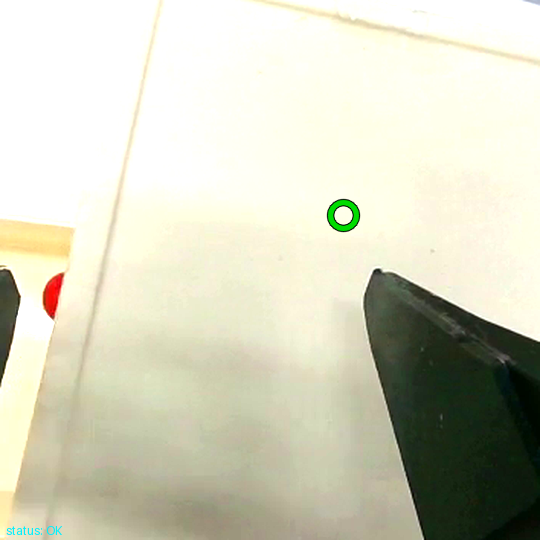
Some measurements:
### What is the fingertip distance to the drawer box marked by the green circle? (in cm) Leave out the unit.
6.5

